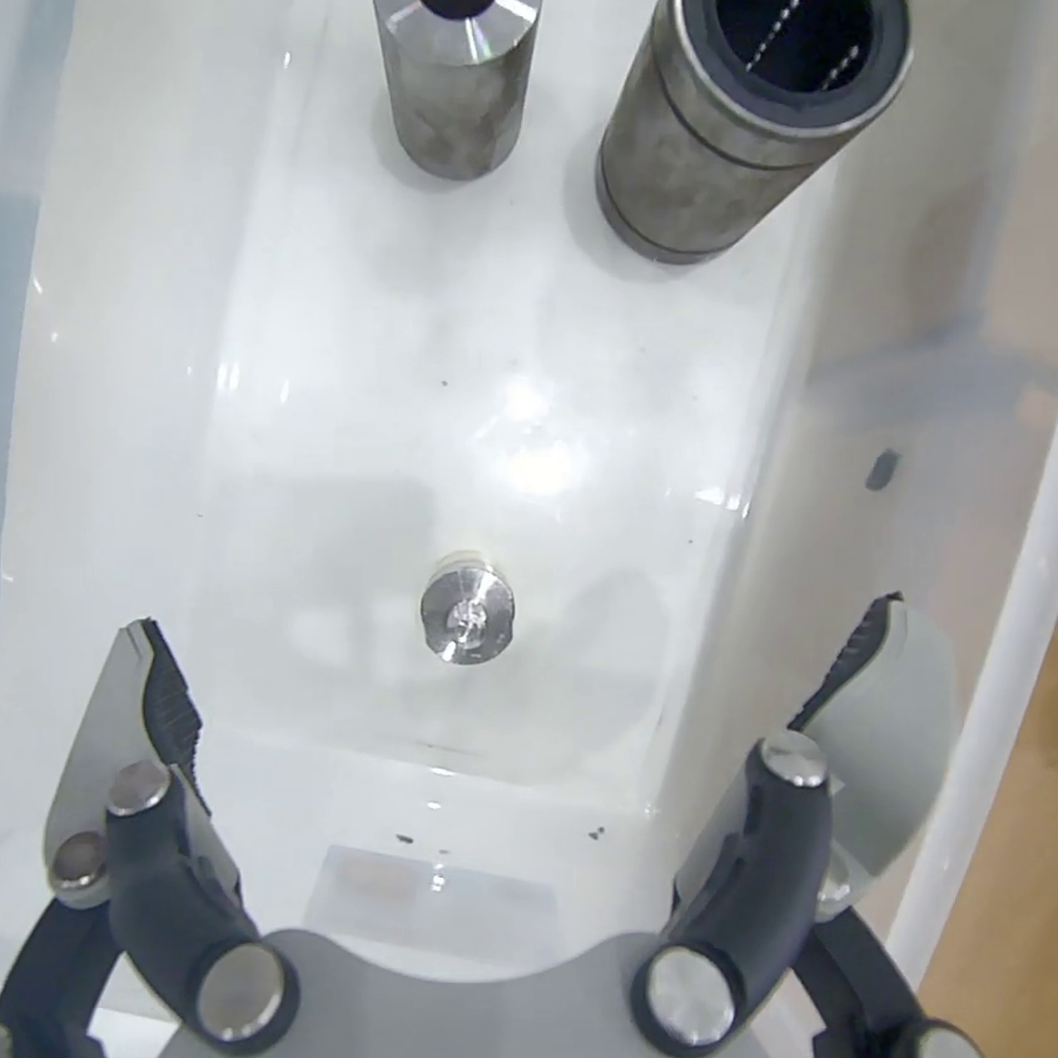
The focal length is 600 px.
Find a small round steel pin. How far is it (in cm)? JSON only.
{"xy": [465, 619], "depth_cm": 14.7}
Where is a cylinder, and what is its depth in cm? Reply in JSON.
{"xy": [458, 50], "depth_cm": 12.5}
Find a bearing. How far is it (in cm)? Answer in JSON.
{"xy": [749, 97], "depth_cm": 10.9}
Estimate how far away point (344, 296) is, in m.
0.179
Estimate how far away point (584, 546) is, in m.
0.195
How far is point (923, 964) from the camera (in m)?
0.110
